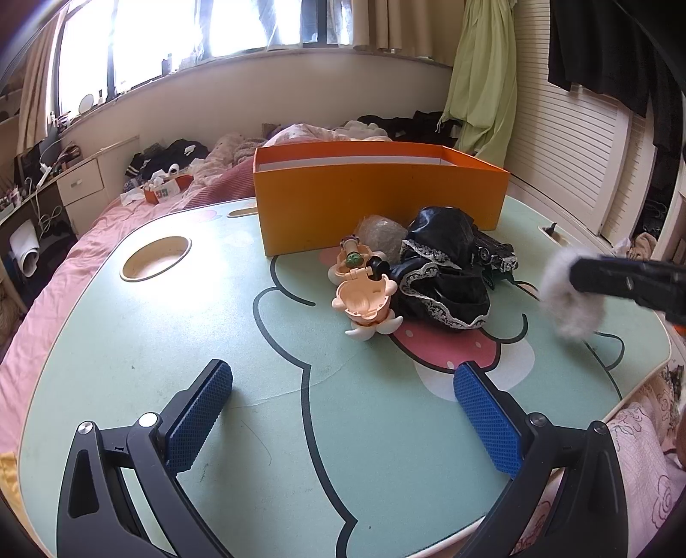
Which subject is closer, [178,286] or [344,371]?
[344,371]

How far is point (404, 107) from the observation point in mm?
1150

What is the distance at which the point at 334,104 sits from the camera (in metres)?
1.113

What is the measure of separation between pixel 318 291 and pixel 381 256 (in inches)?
1.76

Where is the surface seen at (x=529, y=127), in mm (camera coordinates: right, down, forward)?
(744, -636, 692)

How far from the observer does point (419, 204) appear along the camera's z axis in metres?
0.203

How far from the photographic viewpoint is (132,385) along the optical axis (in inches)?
4.01

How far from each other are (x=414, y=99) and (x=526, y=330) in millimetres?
1469

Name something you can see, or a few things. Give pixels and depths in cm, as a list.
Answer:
- peach toy [365, 300]: 12.9 cm
- small black car [495, 255]: 15.8 cm
- open orange box [377, 201]: 19.2 cm
- green table [128, 343]: 12.4 cm

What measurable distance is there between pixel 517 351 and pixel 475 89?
1.112 metres

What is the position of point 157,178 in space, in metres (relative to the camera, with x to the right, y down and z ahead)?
(-0.744, -0.446, 0.803)

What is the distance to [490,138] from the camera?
790mm

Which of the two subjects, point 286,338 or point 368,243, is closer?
point 286,338

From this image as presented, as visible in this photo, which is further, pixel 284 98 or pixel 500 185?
pixel 284 98

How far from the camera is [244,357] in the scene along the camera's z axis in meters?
0.124

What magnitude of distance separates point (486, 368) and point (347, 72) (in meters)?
1.440

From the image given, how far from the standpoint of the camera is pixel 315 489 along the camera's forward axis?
2.99 inches

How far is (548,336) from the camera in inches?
5.17
